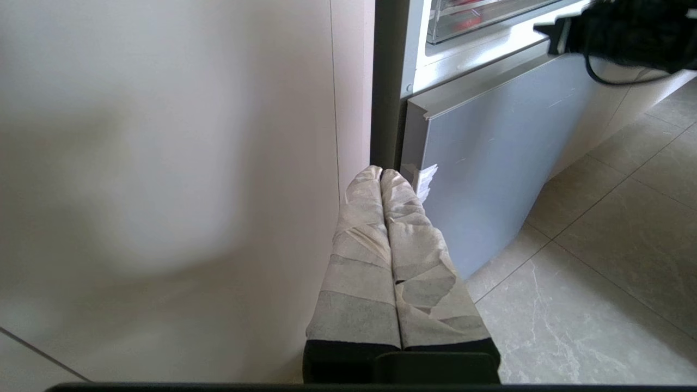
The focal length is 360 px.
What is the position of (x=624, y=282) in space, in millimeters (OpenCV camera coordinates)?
(953, 295, 1223)

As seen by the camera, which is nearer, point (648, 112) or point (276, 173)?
point (276, 173)

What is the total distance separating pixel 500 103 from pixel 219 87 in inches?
18.08

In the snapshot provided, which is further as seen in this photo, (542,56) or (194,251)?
(542,56)

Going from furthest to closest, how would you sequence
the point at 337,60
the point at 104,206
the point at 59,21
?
the point at 337,60
the point at 104,206
the point at 59,21

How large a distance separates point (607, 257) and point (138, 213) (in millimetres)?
1496

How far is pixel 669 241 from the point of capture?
1337mm

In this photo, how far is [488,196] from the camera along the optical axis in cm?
83.3

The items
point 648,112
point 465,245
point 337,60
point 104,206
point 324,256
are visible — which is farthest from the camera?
point 648,112

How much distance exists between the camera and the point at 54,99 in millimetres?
299

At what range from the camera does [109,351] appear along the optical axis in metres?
0.508

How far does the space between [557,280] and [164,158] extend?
129.6cm

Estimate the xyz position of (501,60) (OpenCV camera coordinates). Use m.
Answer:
(0.271, -0.243, 0.631)

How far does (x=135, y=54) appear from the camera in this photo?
314 millimetres

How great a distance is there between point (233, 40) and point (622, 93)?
1519 millimetres

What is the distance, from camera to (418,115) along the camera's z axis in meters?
0.532

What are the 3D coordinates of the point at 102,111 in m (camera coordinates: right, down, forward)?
(-0.226, -0.079, 0.325)

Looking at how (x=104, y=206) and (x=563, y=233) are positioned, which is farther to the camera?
(x=563, y=233)

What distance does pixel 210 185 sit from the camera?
445mm

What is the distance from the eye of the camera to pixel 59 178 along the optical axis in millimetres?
337

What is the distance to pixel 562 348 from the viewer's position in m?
1.071

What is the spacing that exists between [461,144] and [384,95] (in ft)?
0.527
